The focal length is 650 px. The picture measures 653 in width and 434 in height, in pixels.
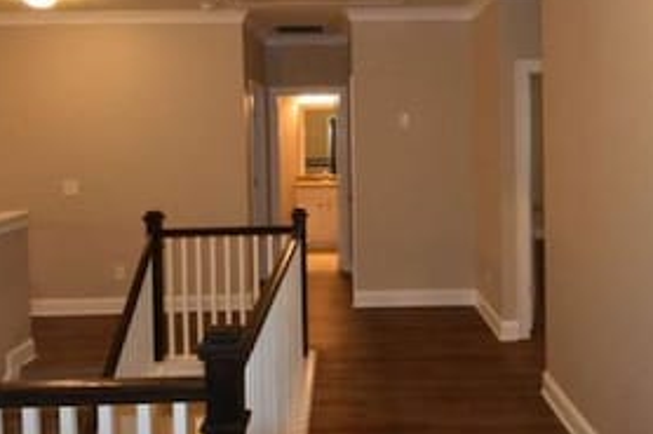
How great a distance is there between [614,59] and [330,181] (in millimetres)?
6514

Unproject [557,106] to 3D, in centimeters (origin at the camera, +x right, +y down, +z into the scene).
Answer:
(116, -56, 313)

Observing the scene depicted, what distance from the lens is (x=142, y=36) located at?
5402mm

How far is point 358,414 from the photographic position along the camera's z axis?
3541 mm

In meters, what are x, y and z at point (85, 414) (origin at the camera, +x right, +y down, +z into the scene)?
(-1.16, 0.94, 3.35)

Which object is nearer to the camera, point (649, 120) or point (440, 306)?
point (649, 120)

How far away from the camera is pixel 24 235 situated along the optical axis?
464cm

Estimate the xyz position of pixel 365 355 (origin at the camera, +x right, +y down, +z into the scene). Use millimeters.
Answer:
(275, 902, 4435)

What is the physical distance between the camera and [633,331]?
2.48 m

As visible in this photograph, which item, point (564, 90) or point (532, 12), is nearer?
point (564, 90)

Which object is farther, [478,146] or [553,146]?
[478,146]

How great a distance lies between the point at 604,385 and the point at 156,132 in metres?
4.06

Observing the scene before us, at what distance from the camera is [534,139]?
4785 mm

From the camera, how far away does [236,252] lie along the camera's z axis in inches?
179

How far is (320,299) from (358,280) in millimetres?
591

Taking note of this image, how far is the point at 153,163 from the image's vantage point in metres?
5.58

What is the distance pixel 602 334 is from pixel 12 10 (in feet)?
16.6

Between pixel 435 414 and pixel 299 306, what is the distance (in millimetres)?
956

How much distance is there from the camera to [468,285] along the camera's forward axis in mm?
5528

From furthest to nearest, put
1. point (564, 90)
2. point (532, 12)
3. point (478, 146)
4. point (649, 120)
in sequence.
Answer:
point (478, 146) > point (532, 12) > point (564, 90) > point (649, 120)

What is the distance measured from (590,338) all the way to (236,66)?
3.67 metres

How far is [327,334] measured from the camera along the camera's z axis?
494cm

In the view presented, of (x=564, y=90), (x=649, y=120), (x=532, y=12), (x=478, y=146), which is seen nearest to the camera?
(x=649, y=120)
